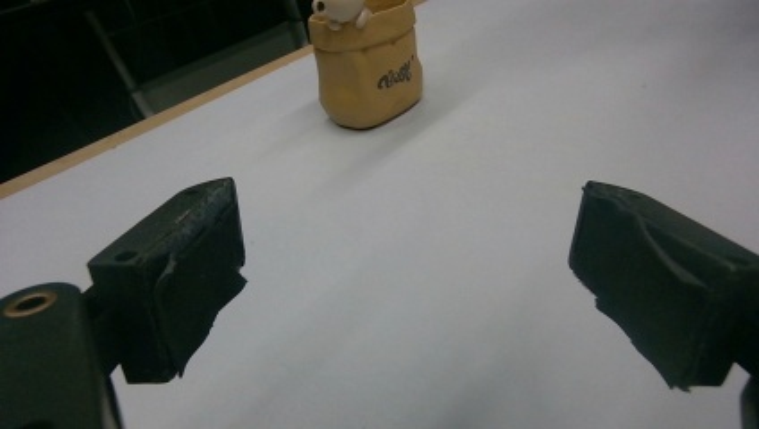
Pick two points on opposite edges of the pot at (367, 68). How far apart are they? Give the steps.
Actual size: about 7.5 cm
Edge pixels: (317, 68), (416, 55)
Apparent size = sqrt((416 - 317)^2 + (68 - 55)^2) = 100 px
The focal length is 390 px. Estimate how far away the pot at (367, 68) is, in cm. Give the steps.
Depth = focal length * actual size / apparent size = 390 * 7.5 / 100 = 29.2 cm
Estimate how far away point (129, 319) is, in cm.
6.6
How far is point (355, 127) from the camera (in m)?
0.301
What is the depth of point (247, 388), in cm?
15.4
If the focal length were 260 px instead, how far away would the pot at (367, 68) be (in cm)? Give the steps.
Depth = focal length * actual size / apparent size = 260 * 7.5 / 100 = 19.5 cm
